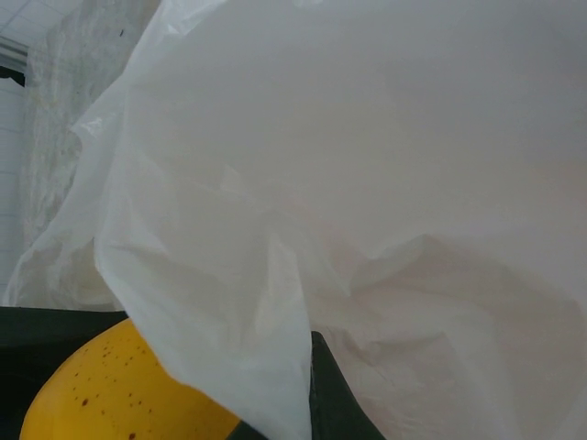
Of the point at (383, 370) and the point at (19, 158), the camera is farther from the point at (19, 158).
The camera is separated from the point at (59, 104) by 56.2 cm.
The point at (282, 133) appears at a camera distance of 24.1 cm.
